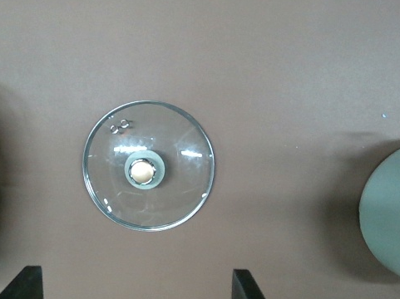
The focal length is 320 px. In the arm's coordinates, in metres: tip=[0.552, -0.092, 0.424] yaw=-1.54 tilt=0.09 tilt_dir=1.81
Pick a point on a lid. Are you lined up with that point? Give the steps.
Lid: at (147, 165)
Going straight down, the gripper lands at: (173, 173)
Error right in the image ≈ -0.040 m
Error up in the image ≈ 0.021 m
Image right, in the arm's axes = (cos(yaw), sin(yaw)) = (cos(-1.54), sin(-1.54)) = (0.031, -1.000)
Image up, in the arm's axes = (-sin(yaw), cos(yaw)) = (1.000, 0.031)
Move = error right × image right + error up × image up = -0.040 × (0.031, -1.000) + 0.021 × (1.000, 0.031) = (0.020, 0.041) m
Goal = tip + move = (0.552, -0.092) + (0.020, 0.041) = (0.572, -0.051) m
Length of the move = √(0.020² + 0.041²) = 0.046 m
Lined up (within 0.02 m)? 0.046 ≥ 0.02, so no
